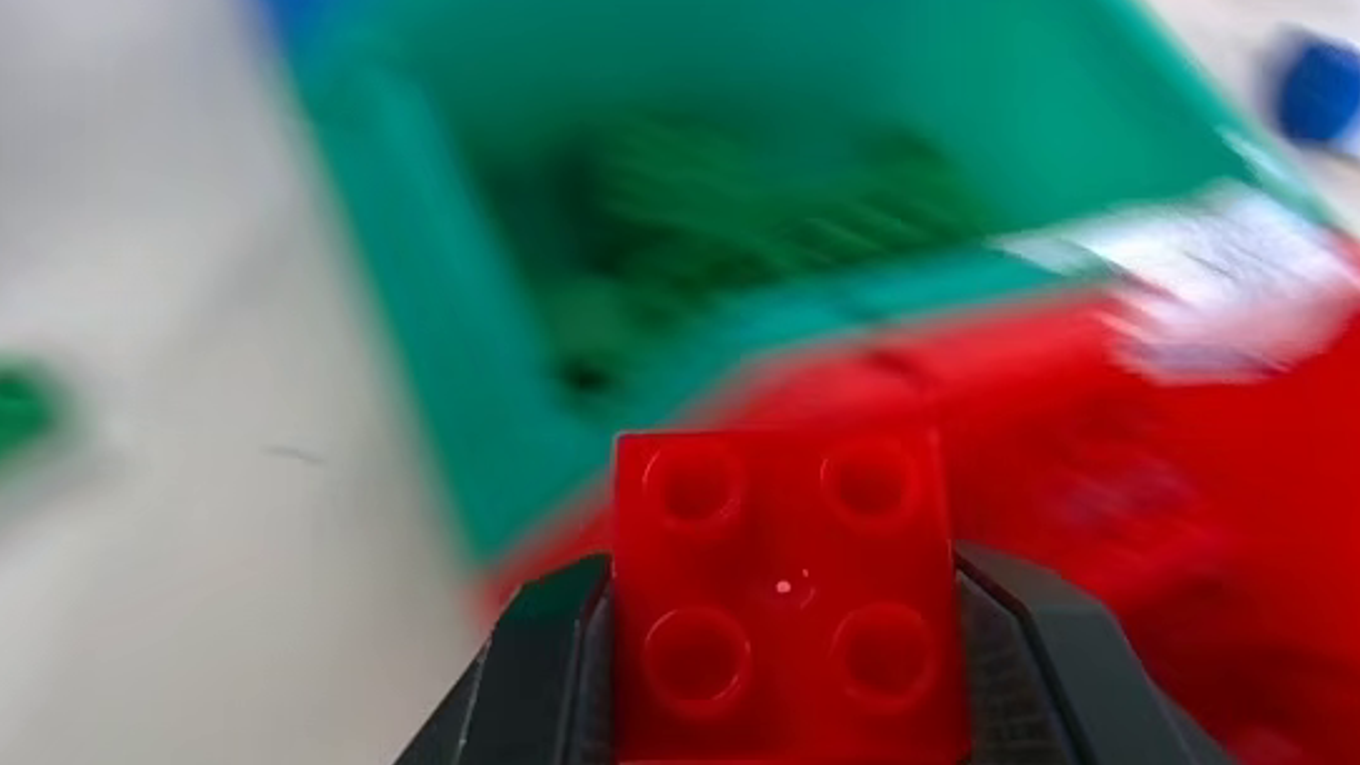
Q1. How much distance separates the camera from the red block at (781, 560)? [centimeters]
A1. 8.9

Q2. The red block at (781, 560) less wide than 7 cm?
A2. yes

